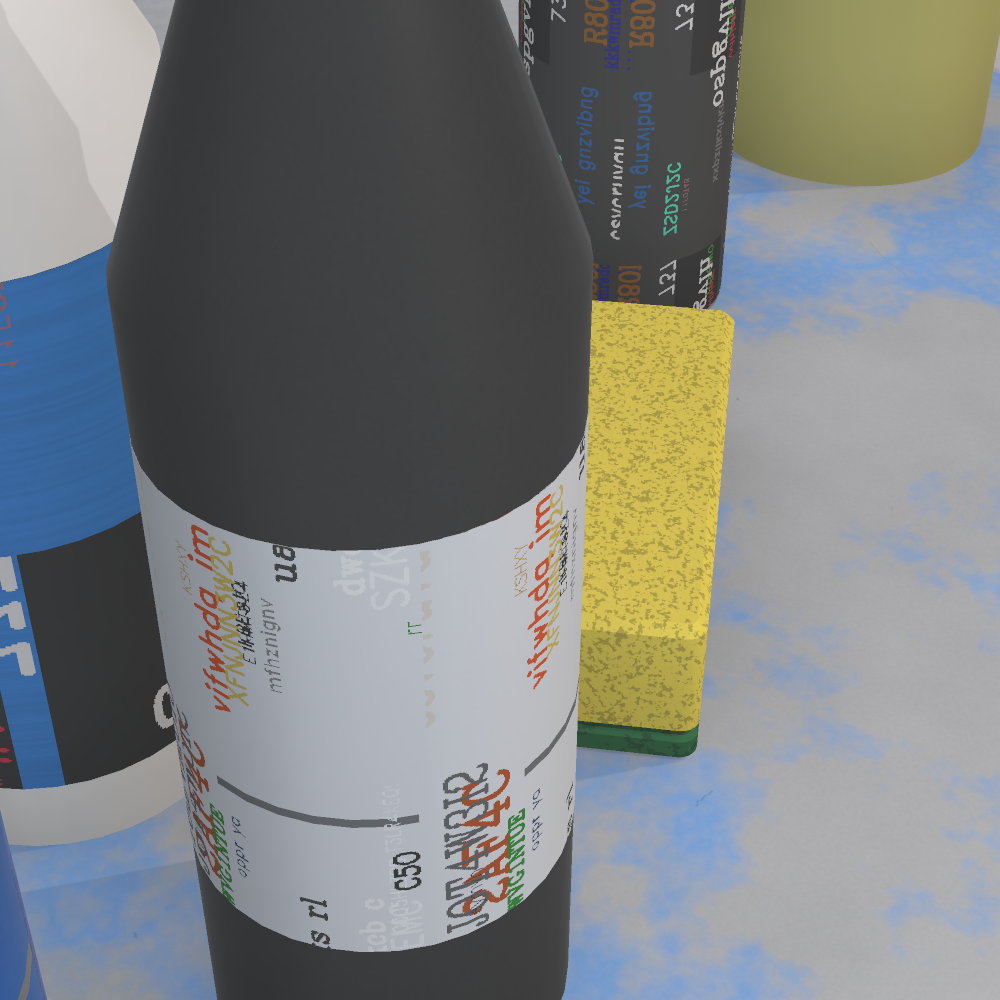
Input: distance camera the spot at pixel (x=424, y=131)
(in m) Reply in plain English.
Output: Its depth is about 0.197 m.
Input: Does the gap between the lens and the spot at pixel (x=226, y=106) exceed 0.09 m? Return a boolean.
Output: true
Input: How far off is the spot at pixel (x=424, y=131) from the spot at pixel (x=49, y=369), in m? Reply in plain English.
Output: Approximately 0.098 m.
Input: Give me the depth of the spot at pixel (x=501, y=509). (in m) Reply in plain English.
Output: About 0.222 m from the camera.
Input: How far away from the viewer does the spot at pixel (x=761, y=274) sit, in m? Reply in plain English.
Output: The depth is 0.488 m.
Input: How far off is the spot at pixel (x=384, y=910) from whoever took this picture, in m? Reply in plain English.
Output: Around 0.258 m.
